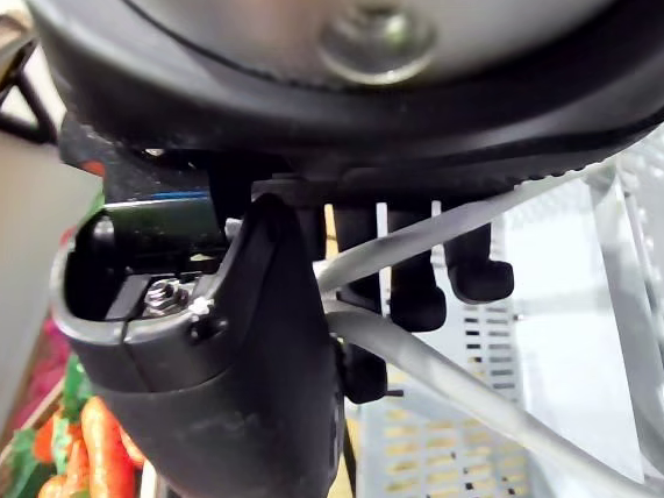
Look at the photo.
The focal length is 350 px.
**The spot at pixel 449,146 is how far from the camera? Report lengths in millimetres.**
Its depth is about 53 millimetres.

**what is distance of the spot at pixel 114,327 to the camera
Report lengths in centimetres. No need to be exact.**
Somewhere near 5 centimetres.

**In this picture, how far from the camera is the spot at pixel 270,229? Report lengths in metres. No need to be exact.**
Looks like 0.06 metres.

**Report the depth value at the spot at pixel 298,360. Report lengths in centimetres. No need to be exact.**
Approximately 7 centimetres.

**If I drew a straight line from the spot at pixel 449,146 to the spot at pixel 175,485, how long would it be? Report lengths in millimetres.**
Roughly 82 millimetres.

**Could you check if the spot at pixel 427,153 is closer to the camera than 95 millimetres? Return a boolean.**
True

